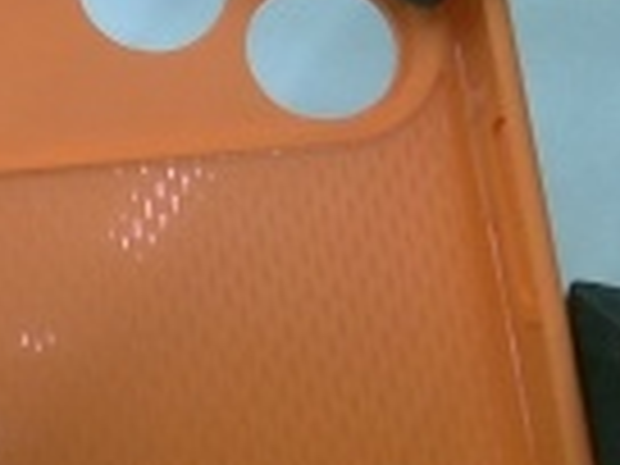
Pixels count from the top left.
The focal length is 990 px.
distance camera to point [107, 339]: 90 mm.
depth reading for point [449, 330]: 97 mm.
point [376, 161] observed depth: 100 mm.
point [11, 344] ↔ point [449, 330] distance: 41 mm.
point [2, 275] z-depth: 89 mm.
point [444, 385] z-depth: 96 mm.
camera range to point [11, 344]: 88 mm.
